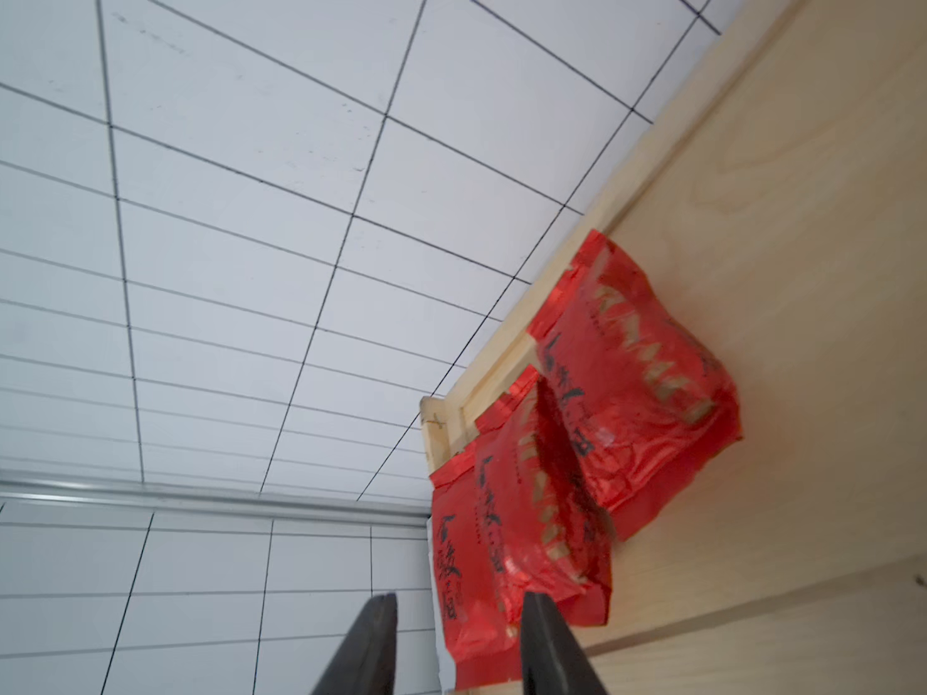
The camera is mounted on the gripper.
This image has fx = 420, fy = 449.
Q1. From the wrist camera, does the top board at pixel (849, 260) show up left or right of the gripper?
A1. right

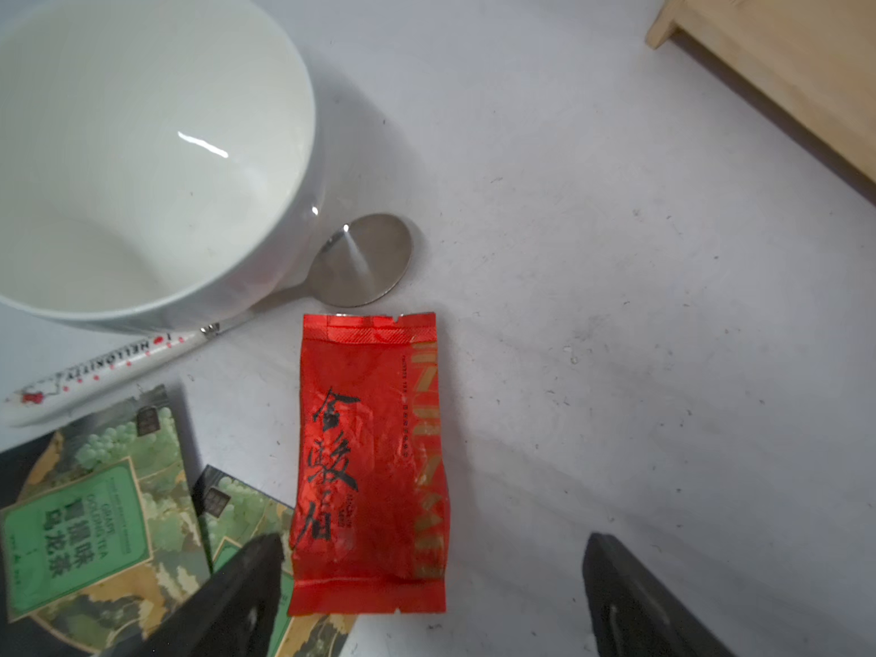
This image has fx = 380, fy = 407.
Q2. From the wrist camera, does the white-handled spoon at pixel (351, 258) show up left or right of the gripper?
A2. left

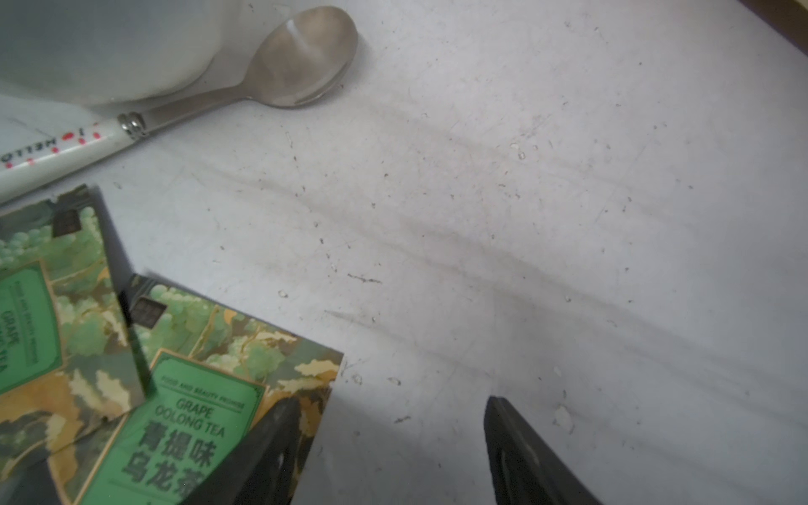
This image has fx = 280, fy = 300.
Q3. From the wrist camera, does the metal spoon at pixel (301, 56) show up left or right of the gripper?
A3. left

